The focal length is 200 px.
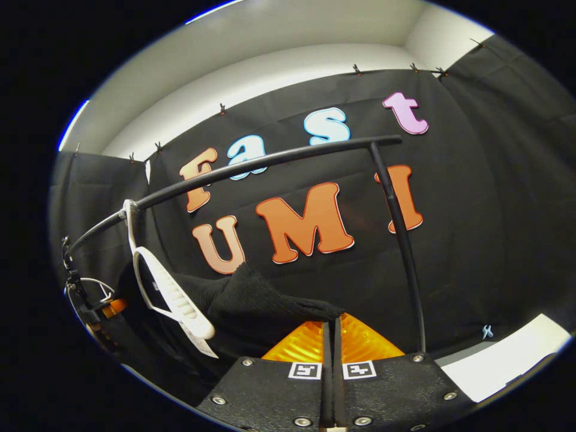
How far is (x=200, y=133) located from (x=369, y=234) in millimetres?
1201

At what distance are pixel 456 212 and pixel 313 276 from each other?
782 millimetres

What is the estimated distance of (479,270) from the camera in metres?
0.58

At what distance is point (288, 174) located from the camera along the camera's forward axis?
2.875 feet

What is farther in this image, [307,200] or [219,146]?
[219,146]

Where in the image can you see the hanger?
(182,305)

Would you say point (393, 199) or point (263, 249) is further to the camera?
point (263, 249)

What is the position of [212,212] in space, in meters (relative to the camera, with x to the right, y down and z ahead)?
(-0.409, -0.021, 0.967)

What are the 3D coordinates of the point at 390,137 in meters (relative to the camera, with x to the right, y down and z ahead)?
(0.174, -0.163, 0.276)

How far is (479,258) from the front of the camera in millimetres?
582

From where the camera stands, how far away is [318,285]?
2.691ft

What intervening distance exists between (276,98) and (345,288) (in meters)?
1.24

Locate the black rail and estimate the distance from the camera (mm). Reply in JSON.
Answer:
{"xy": [278, 159], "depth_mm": 271}

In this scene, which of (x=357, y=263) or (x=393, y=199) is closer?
(x=393, y=199)

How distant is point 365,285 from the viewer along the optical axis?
29.98 inches

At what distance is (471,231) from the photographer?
2.004ft

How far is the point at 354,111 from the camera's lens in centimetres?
82.1

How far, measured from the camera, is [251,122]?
3.178 ft

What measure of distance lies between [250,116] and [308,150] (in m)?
0.93
